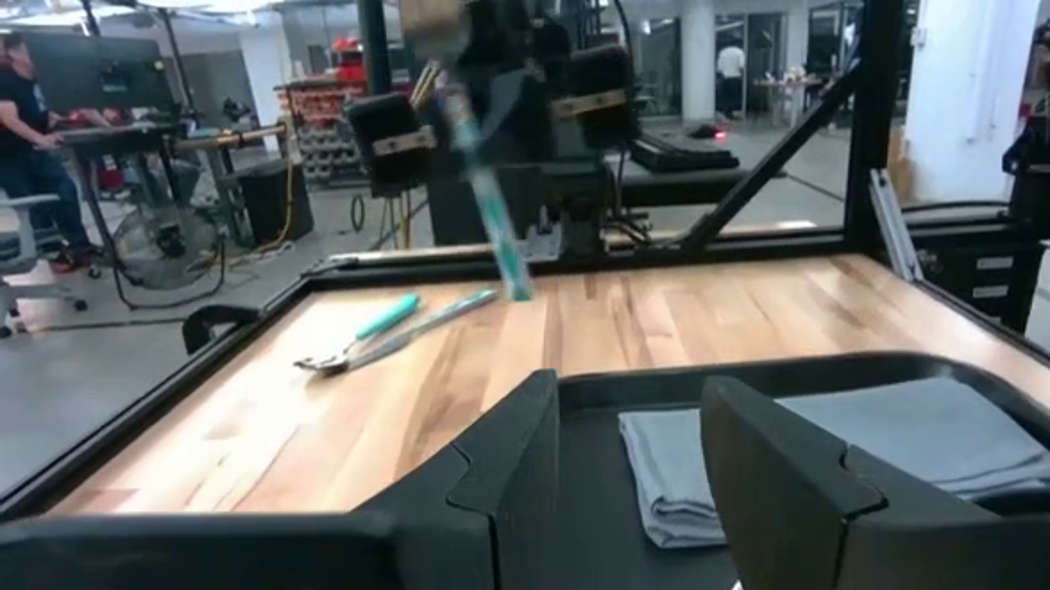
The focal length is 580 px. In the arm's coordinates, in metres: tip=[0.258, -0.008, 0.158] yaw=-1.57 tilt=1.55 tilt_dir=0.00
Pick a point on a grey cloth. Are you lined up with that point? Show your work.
Grey cloth: at (923, 422)
Going straight down, the gripper lands: below the image
Offset right in the image ≈ 0.201 m
Offset up in the image ≈ 0.222 m
Image right, in the arm's axes = (cos(yaw), sin(yaw)) = (cos(-1.57), sin(-1.57)) = (0.001, -1.000)
Image up, in the arm's axes = (-sin(yaw), cos(yaw)) = (1.000, 0.001)
Move = offset right × image right + offset up × image up = 0.201 × (0.001, -1.000) + 0.222 × (1.000, 0.001) = (0.222, -0.201) m
Target = tip + move = (0.258, -0.008) + (0.222, -0.201) = (0.480, -0.209) m
Length of the move = √(0.222² + (-0.201)²) = 0.299 m
Lined up (within 0.02 m)? 0.299 ≥ 0.02, so no
